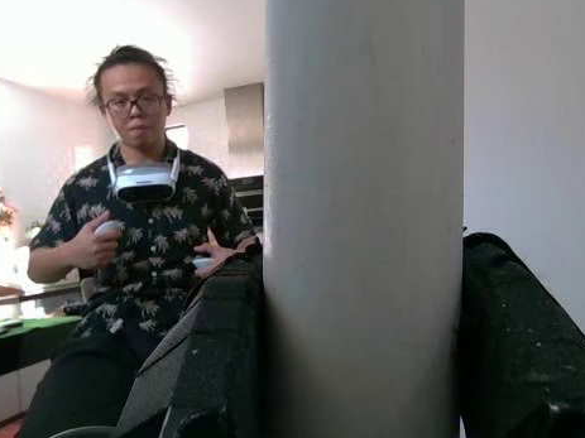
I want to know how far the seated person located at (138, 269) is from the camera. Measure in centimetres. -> 128
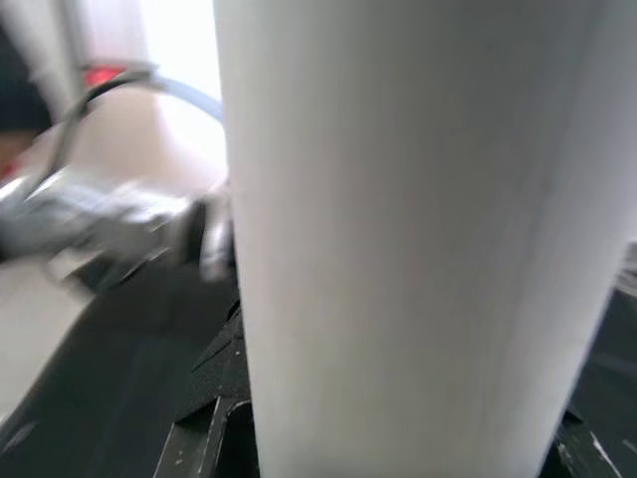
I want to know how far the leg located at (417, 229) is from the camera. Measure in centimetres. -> 5
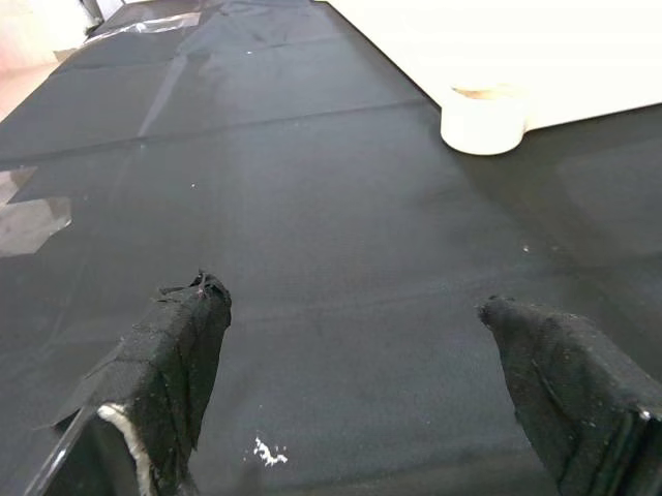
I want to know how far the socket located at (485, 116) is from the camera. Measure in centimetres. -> 27
